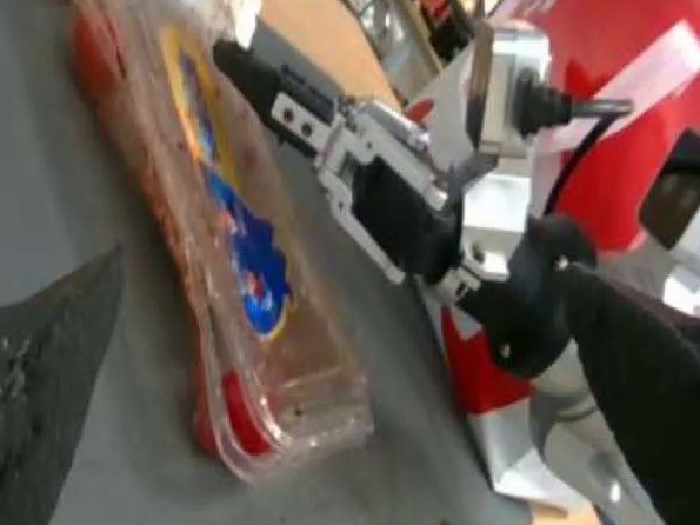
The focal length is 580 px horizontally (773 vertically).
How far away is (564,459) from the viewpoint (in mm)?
299

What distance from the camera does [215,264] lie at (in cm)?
21.9

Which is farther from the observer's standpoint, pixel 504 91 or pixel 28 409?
pixel 504 91

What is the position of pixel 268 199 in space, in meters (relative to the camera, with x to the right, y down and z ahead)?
(-0.040, -0.023, 0.275)

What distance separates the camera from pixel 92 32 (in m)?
0.259

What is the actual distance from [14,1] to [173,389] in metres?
0.163

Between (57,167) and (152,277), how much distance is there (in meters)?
0.053

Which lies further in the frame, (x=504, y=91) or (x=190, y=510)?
(x=504, y=91)

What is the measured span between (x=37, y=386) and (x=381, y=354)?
312 millimetres

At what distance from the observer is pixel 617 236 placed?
38.2 centimetres

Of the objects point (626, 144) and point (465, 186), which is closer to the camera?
point (465, 186)

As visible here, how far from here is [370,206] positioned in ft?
0.874

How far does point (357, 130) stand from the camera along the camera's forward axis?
0.870 ft

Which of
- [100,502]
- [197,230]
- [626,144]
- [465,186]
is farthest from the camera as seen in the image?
[626,144]

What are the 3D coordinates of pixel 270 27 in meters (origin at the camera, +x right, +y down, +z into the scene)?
(-0.080, -0.173, 0.563)

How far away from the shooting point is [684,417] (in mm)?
93

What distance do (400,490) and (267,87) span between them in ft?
0.597

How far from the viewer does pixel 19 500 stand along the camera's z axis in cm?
8.3

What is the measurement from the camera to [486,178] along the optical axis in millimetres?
268

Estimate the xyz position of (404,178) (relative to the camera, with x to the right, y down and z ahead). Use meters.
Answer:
(0.023, -0.028, 0.257)

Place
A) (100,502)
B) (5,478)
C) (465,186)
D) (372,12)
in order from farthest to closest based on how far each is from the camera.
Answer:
1. (372,12)
2. (465,186)
3. (100,502)
4. (5,478)

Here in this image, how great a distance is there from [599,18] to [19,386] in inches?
15.37

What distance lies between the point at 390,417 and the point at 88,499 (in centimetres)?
21.1
